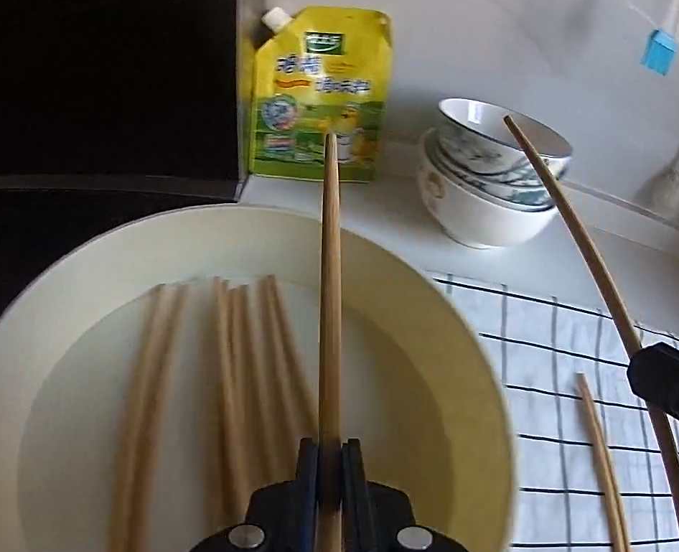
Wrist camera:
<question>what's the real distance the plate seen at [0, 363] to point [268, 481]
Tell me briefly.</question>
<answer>Around 169 mm, point to point.</answer>
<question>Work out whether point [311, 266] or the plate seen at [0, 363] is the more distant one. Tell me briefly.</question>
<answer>point [311, 266]</answer>
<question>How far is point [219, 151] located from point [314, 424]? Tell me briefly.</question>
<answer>The distance is about 264 mm.</answer>
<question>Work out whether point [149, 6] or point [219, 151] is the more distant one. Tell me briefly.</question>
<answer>Point [219, 151] is further away.</answer>
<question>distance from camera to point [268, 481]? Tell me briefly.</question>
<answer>211 mm, roughly.</answer>
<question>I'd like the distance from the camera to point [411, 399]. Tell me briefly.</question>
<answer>It's 259 mm away.</answer>
